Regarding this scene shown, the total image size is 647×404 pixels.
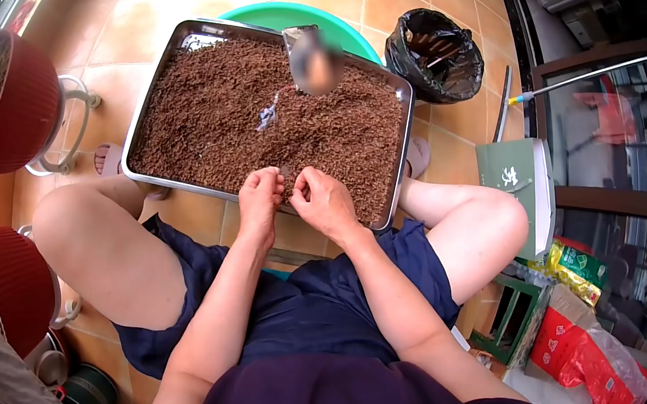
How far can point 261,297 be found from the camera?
41.1 cm

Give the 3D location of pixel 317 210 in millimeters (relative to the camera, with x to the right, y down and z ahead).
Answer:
(-9, 14, 420)

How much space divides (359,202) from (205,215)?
1.335 feet

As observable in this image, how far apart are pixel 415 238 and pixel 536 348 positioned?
2.531 feet

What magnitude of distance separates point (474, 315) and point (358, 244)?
2.577ft

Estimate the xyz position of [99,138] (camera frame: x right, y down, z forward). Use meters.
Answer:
(-0.639, -0.206, 0.582)

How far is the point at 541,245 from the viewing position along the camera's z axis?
29.90 inches

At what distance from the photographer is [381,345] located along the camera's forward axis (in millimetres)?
354

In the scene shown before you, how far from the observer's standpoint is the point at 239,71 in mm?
508

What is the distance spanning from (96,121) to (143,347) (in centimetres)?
68.9

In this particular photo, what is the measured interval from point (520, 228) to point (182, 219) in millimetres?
766

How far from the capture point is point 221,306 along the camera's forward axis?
1.080 ft

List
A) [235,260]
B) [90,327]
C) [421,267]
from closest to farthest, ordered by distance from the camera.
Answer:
[235,260] → [421,267] → [90,327]

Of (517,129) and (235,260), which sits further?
(517,129)

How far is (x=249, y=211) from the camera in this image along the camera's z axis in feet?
1.30

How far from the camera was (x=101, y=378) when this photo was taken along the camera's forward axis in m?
0.53

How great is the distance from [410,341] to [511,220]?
255 mm

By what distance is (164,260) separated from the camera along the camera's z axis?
327 millimetres

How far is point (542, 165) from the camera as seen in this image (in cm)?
73.4

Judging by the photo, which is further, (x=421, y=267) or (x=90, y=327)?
(x=90, y=327)

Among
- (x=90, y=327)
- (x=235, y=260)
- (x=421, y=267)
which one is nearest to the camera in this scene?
(x=235, y=260)

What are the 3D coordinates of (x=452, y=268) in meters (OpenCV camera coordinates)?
(0.213, 0.102, 0.400)
